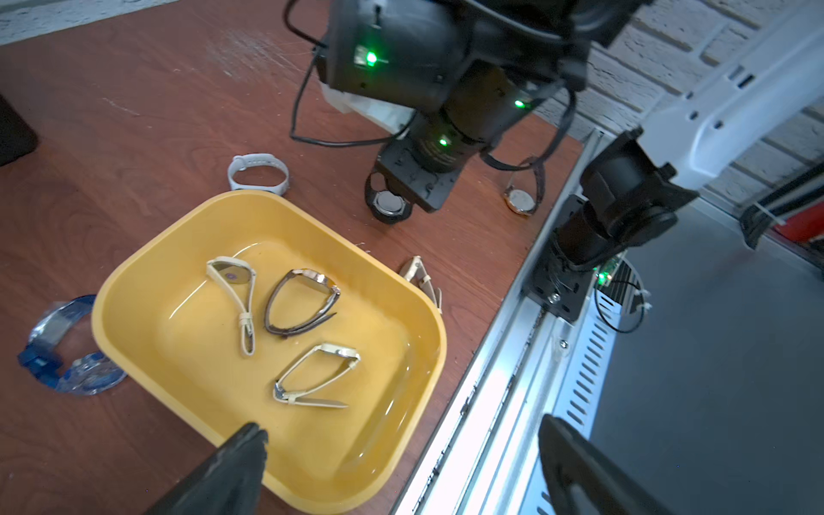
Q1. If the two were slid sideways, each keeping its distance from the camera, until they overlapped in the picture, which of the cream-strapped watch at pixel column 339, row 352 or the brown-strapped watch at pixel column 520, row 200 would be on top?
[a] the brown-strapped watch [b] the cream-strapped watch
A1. b

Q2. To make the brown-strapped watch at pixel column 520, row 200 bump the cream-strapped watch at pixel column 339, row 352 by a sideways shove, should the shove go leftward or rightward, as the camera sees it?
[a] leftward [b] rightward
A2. a

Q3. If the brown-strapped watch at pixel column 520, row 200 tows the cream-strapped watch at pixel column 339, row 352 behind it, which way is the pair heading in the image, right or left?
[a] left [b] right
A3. b

